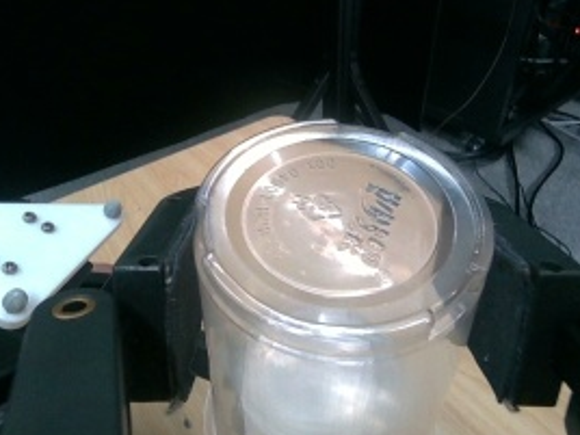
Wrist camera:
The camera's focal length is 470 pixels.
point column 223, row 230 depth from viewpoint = 3 in
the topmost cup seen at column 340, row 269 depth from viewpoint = 3 in
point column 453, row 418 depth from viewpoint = 12 in
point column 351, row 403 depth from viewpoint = 3 in
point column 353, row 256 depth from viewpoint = 3 in
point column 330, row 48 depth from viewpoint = 56 in
